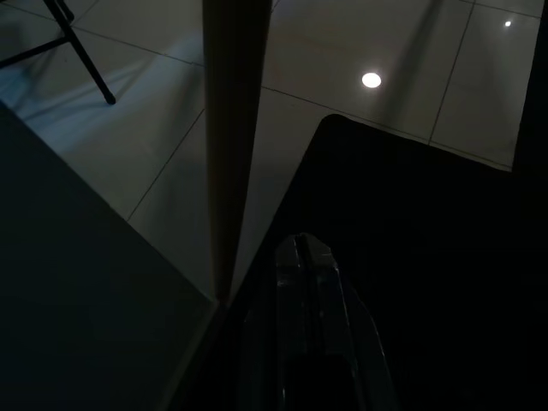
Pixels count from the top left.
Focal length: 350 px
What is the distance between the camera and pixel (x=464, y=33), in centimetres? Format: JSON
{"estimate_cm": 104.4}
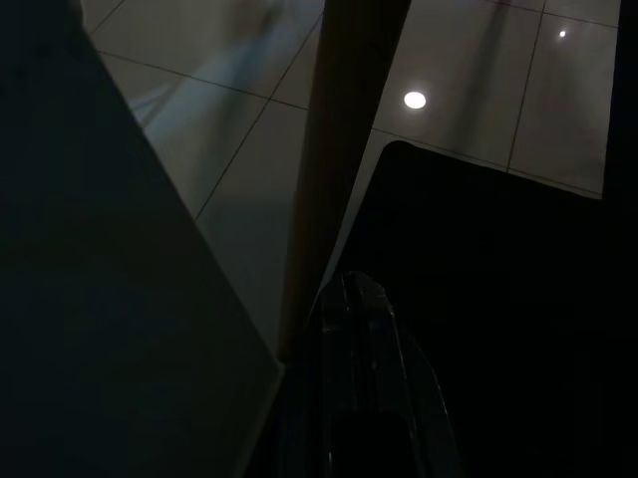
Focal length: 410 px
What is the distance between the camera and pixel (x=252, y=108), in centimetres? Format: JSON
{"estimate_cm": 102.5}
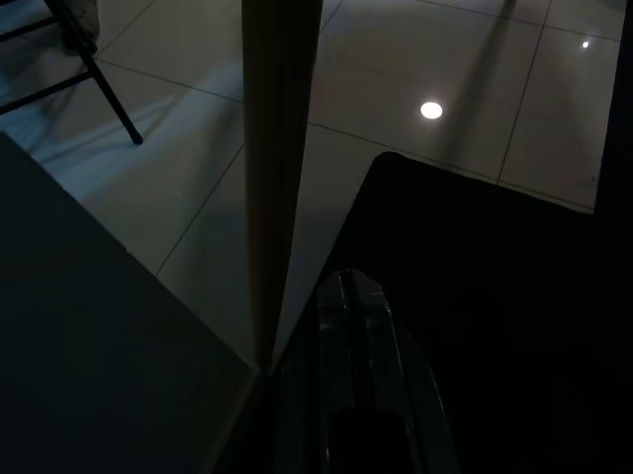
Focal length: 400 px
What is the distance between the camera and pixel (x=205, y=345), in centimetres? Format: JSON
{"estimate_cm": 44.2}
